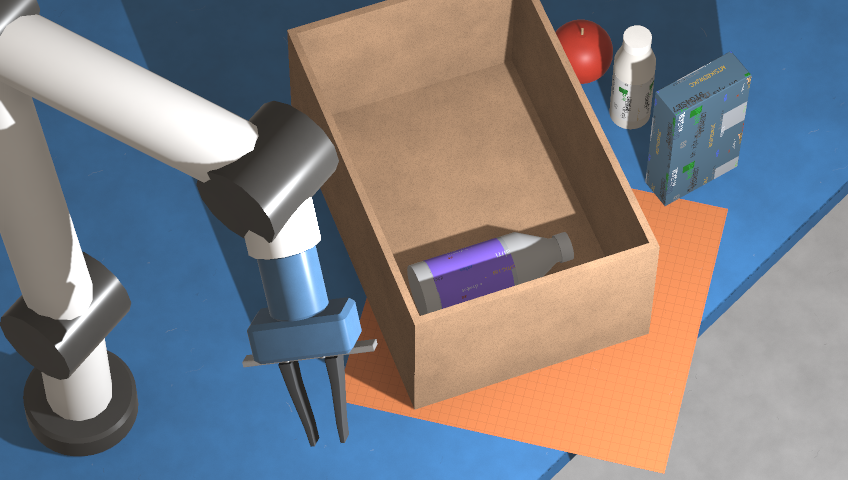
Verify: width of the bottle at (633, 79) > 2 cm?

Yes.

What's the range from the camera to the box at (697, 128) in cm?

333 cm.

